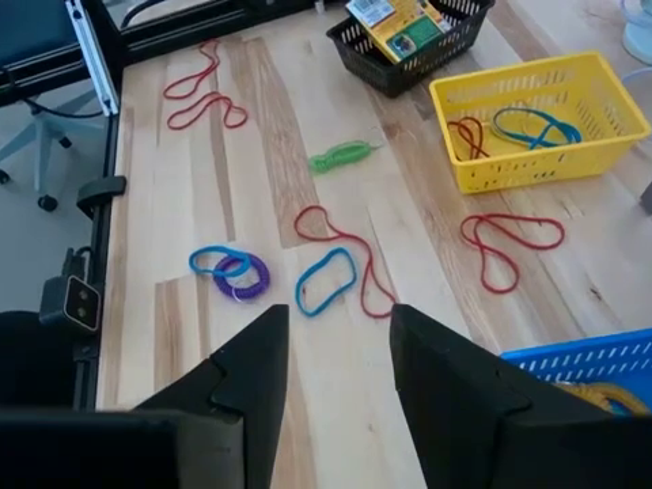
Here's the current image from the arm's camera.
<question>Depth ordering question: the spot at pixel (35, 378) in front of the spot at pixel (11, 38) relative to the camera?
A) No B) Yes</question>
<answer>B</answer>
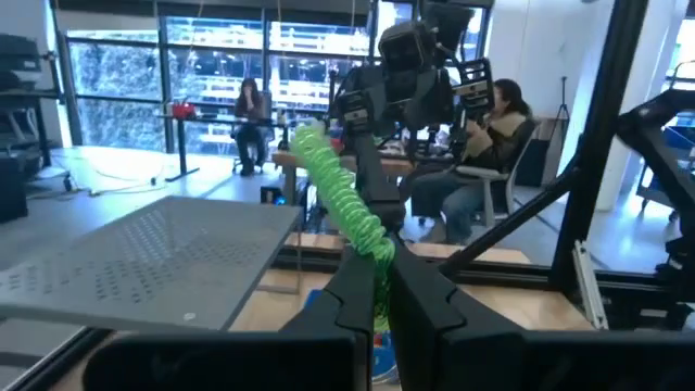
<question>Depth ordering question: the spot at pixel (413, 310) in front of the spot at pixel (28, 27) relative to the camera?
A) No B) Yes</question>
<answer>B</answer>
